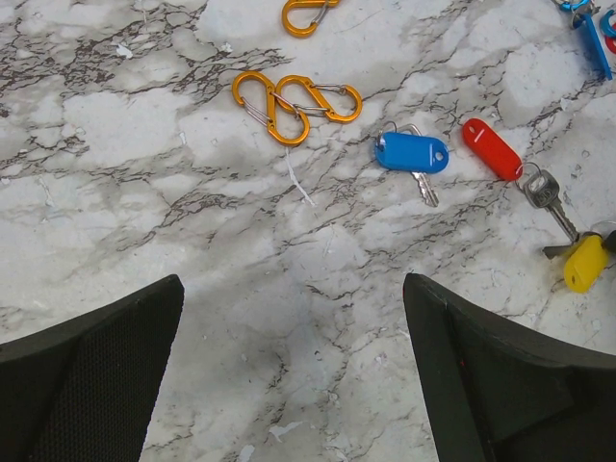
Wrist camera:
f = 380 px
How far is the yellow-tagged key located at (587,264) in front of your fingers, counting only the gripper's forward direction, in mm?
55 millimeters ahead.
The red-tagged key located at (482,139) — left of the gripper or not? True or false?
False
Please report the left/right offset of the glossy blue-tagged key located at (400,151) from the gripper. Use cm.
Close to 6.1 centimeters to the right.
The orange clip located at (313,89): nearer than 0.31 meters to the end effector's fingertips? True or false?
True
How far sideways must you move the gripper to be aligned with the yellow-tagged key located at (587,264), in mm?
It's 183 millimeters to the right.
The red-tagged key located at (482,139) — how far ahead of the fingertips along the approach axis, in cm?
I'd say 11.4 centimeters.
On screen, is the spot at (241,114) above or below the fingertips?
The spot at (241,114) appears above the fingertips in the camera image.
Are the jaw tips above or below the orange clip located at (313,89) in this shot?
In the shot, the jaw tips are below the orange clip located at (313,89).
